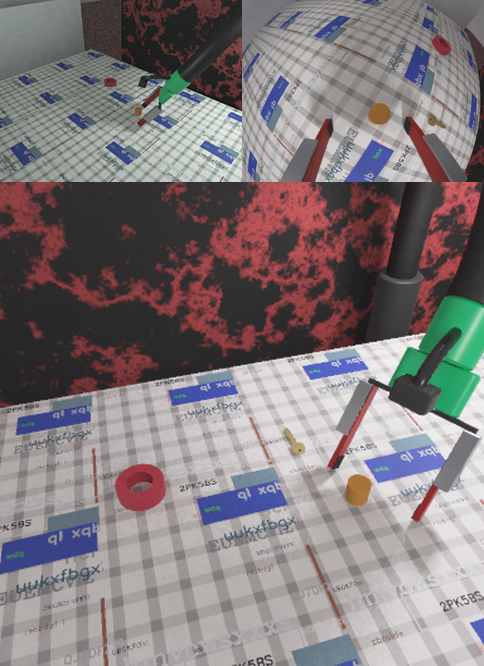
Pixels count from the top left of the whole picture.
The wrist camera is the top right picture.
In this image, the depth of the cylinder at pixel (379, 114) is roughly 12 cm.
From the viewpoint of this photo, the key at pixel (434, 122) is 14 cm away.
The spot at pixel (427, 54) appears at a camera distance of 19 cm.
